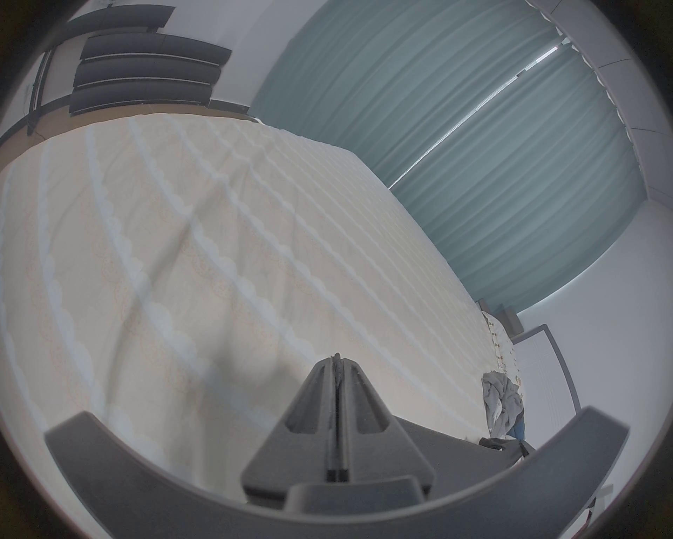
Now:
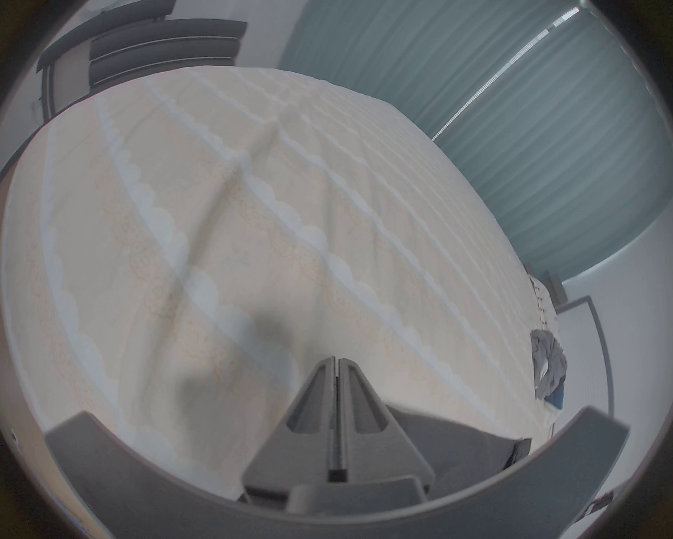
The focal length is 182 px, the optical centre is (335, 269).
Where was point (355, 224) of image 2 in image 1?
[258, 341]
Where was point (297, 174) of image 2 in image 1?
[201, 288]
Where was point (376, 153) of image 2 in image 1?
[309, 229]
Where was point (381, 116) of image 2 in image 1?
[334, 170]
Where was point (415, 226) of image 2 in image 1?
[337, 320]
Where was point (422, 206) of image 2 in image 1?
[353, 287]
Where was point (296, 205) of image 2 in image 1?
[195, 331]
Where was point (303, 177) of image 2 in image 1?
[207, 291]
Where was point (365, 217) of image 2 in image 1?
[272, 329]
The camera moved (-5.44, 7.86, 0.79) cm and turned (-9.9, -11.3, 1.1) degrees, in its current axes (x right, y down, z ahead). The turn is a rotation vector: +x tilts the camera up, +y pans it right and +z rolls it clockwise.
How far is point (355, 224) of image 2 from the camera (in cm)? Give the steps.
Match in image 1: (258, 341)
Lens distortion: too large to triangulate
Estimated depth: about 16.0 cm
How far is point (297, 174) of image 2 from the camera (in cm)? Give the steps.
Match in image 1: (201, 288)
Lens distortion: too large to triangulate
Estimated depth: about 15.1 cm
